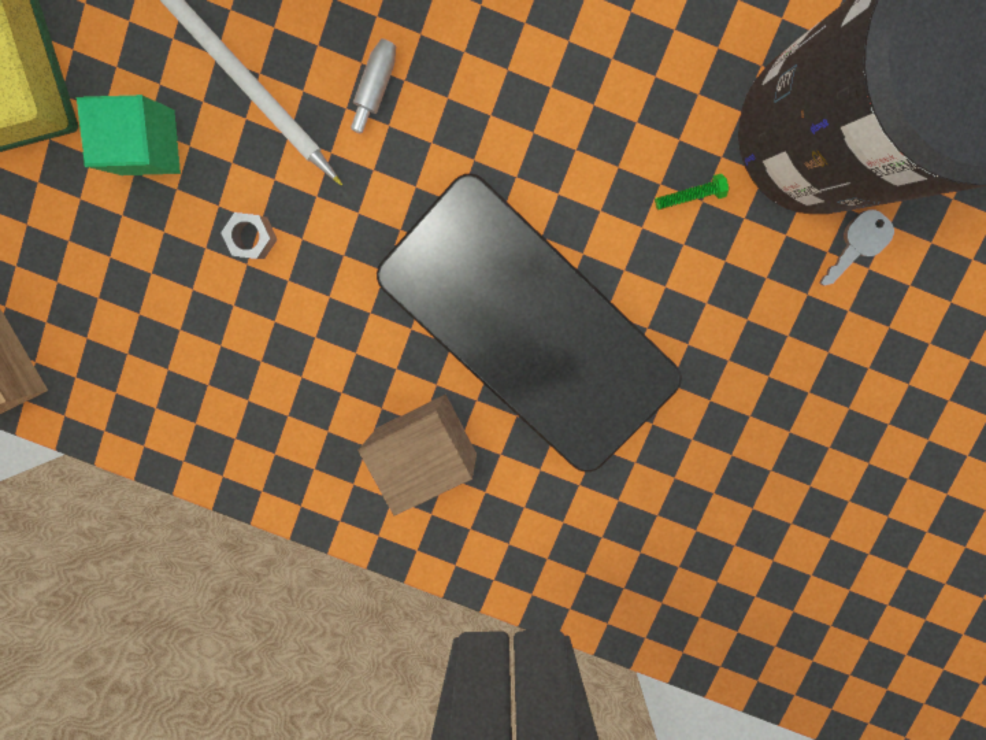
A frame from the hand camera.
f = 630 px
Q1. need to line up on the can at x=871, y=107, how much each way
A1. Shift it 10.3 centimeters right and 12.2 centimeters up.

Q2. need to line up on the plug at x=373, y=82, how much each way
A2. Shift it 5.8 centimeters left and 15.0 centimeters up.

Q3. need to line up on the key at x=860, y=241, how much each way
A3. Shift it 15.9 centimeters right and 8.2 centimeters up.

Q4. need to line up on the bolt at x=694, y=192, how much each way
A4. Shift it 8.3 centimeters right and 10.4 centimeters up.

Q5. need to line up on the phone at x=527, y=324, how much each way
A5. Shift it 1.0 centimeters right and 4.6 centimeters up.

